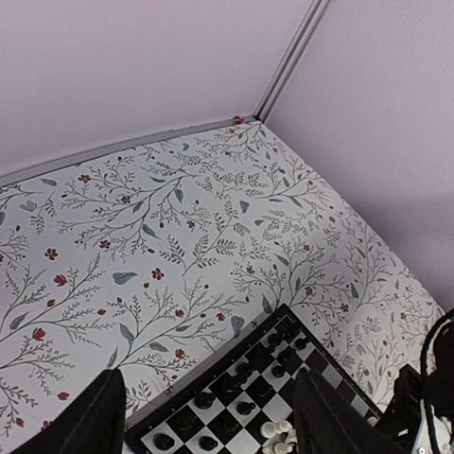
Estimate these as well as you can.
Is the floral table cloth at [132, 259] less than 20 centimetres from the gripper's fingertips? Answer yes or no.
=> no
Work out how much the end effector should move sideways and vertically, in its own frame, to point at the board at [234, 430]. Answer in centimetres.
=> 2.7 centimetres right, 24.8 centimetres down
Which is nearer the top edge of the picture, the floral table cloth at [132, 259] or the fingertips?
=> the floral table cloth at [132, 259]
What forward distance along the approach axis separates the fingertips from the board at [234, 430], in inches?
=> about 4.4 inches
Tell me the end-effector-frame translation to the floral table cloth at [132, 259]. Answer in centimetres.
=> 10.2 centimetres left, 13.7 centimetres down, 29.4 centimetres forward
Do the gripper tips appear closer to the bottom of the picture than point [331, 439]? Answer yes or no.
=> no
